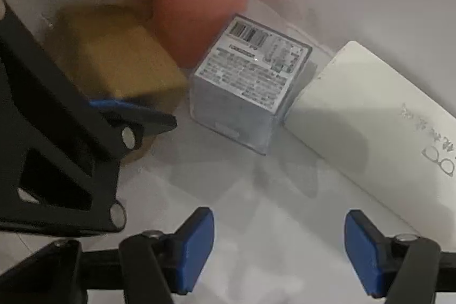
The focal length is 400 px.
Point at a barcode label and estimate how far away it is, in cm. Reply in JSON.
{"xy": [255, 37], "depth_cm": 19.5}
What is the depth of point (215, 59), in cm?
18.6
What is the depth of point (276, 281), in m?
0.192
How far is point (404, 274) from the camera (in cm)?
8.0
